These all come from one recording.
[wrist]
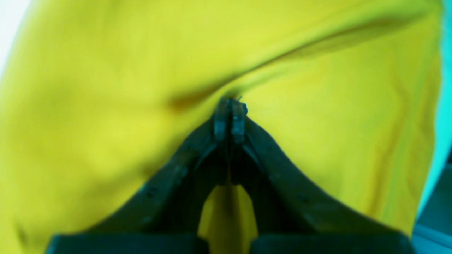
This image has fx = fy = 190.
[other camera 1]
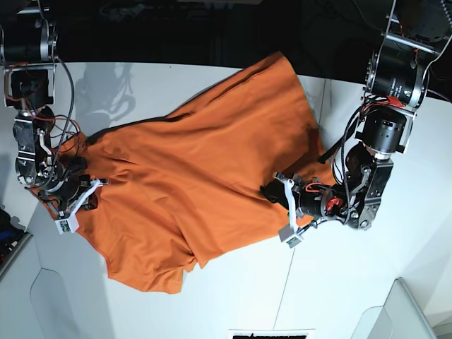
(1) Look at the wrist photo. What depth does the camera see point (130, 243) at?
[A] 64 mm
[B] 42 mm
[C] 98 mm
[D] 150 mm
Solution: B
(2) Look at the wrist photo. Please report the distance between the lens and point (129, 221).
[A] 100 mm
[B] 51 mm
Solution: B
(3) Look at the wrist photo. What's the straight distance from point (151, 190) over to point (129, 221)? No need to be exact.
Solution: 12 mm
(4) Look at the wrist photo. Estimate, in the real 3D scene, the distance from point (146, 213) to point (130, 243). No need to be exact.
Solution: 12 mm
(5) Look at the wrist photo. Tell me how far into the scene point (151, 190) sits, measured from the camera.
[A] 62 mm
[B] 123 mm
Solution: A
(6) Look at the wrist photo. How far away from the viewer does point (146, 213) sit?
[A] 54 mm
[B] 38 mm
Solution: A
